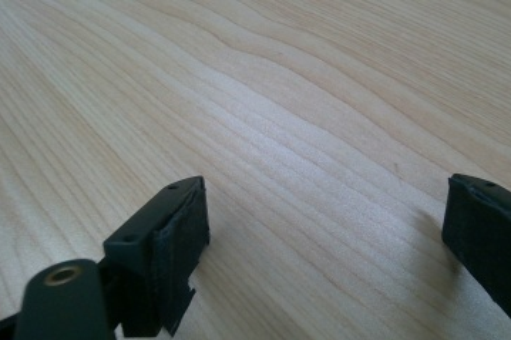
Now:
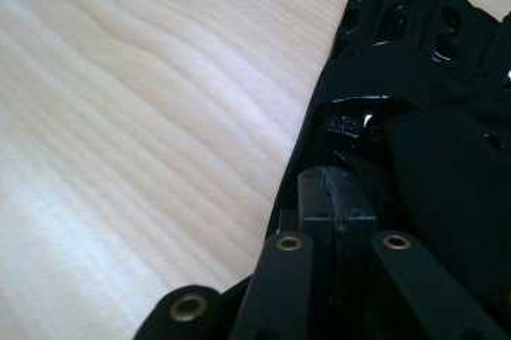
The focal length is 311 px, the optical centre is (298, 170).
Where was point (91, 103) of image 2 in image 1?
[222, 104]
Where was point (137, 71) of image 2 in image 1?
[261, 76]
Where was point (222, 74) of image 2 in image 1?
[344, 76]
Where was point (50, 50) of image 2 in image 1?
[176, 61]
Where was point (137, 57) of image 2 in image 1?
[259, 64]
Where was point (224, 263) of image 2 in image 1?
[387, 256]
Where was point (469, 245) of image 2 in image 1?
out of view
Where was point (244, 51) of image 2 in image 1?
[360, 56]
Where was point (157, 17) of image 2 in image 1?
[271, 31]
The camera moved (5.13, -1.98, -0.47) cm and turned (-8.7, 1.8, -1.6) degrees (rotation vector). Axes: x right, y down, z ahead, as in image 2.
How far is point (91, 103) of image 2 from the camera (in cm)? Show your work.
Match in image 1: (222, 104)
Lens distortion: small
With the camera's turn undone = (222, 104) rotated by (8.7, -1.8, 1.6) degrees = (210, 49)
Parallax in x = 210 − 91 = 119 px
Pixels from centre = 210 − 298 = -88 px
Depth = (focal length × move right − pixels from centre × move ahead) ÷ parallax = (311 × 5.13 − (-88) × (-0.47)) ÷ 119 = (1595.43 − 41.36) ÷ 119 = 1554.07 ÷ 119 = 13.1 cm
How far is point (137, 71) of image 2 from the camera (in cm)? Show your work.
Match in image 1: (261, 76)
Lens distortion: small
With the camera's turn undone = (261, 76) rotated by (8.7, -1.8, 1.6) degrees = (252, 20)
Parallax in x = 252 − 137 = 115 px
Pixels from centre = 252 − 298 = -46 px
Depth = (focal length × move right − pixels from centre × move ahead) ÷ parallax = (311 × 5.13 − (-46) × (-0.47)) ÷ 115 = (1595.43 − 21.62) ÷ 115 = 1573.81 ÷ 115 = 13.7 cm
